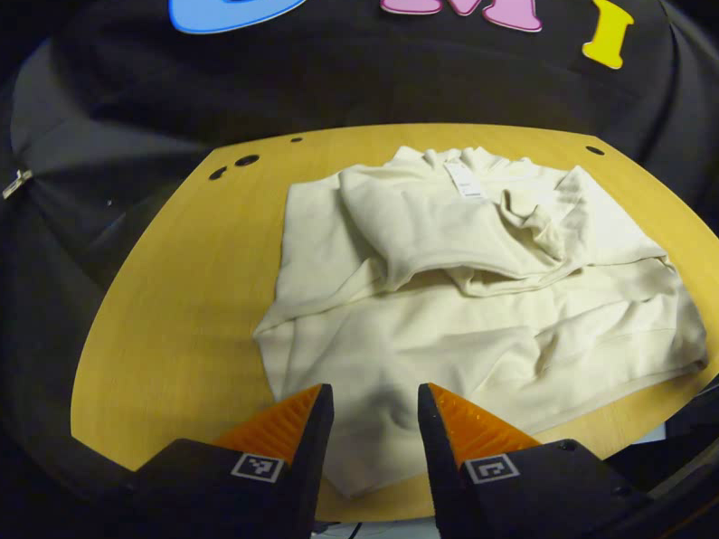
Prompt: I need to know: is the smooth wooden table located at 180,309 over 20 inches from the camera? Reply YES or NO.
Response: NO.

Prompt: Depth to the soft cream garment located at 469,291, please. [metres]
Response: It's roughly 0.238 metres from the lens.

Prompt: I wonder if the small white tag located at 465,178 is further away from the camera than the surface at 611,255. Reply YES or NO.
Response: YES.

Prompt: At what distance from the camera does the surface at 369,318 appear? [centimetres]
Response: Roughly 22.8 centimetres.

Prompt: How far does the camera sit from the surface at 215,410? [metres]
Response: Around 0.189 metres.

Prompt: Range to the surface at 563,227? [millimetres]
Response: The depth is 268 millimetres.

